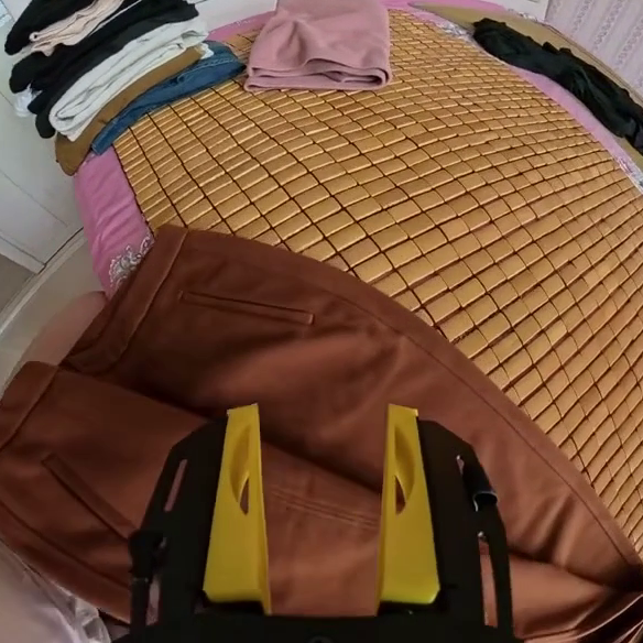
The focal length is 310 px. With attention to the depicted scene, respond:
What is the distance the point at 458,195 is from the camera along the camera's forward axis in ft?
1.199

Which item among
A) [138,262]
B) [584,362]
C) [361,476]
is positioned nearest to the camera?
[361,476]

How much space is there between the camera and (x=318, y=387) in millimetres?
266

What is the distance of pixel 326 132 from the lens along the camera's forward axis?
0.408m

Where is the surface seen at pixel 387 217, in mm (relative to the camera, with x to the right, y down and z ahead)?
(73, -121, 350)

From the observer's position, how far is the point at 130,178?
41.4cm

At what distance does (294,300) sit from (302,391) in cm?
8.7

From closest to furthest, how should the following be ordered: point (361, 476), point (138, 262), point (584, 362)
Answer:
point (361, 476) → point (584, 362) → point (138, 262)

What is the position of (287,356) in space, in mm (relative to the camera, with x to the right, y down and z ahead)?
(-30, 30, 272)

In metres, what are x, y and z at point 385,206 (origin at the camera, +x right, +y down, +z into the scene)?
(0.073, -0.137, 0.356)

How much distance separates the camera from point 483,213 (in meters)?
0.356

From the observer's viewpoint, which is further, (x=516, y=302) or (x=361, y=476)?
(x=516, y=302)

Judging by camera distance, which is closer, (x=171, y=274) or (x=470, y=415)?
(x=470, y=415)

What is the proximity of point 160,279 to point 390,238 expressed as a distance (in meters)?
0.251

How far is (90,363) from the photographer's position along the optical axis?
0.278m

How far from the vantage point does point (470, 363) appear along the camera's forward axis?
0.271m

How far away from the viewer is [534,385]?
0.935 feet

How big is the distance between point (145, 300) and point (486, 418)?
1.186 feet

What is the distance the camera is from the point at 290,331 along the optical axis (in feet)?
0.922

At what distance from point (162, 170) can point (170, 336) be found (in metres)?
0.281

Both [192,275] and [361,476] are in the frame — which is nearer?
[361,476]

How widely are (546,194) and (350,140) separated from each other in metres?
0.284

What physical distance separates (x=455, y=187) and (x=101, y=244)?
48.8 cm
